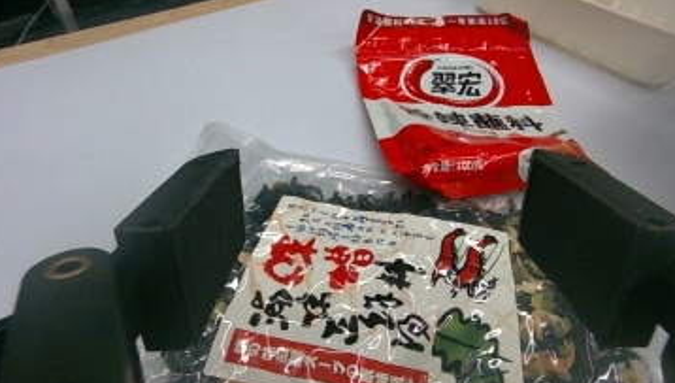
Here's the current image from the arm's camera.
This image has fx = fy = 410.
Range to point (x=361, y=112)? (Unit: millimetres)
309 mm.
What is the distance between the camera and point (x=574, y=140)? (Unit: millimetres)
274 mm.
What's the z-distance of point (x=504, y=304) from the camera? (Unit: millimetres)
172 mm.
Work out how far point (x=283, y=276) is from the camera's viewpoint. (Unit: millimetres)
186 mm.
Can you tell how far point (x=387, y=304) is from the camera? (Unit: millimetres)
173 mm.
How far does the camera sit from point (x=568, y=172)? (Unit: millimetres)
92 mm.
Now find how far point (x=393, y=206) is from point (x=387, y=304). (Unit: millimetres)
63 mm.
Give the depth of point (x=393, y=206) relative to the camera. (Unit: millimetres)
221 mm.
